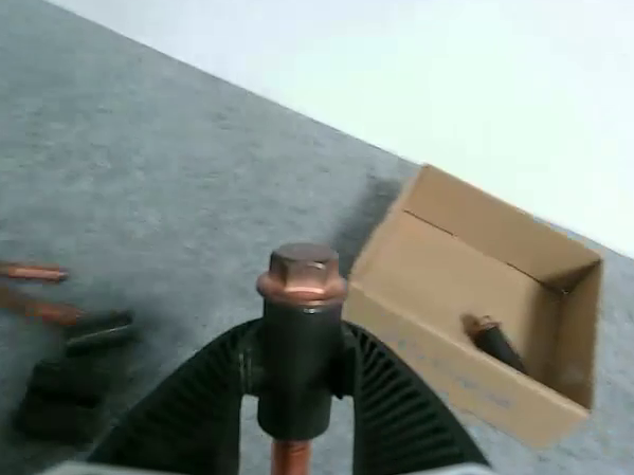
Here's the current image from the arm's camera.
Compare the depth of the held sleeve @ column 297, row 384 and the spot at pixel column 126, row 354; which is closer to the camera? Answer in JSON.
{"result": "held sleeve @ column 297, row 384"}

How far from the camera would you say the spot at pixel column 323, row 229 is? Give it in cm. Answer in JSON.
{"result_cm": 37.7}

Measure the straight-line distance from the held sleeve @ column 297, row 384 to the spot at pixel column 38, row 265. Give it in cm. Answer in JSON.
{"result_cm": 24.6}

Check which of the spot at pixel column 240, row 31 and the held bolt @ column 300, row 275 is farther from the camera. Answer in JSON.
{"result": "spot at pixel column 240, row 31"}

